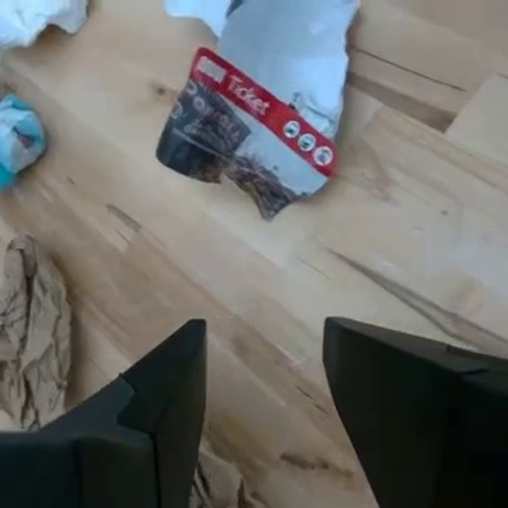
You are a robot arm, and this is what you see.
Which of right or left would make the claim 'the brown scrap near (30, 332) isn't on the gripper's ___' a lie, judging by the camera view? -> left
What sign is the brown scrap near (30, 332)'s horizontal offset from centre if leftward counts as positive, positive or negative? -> positive
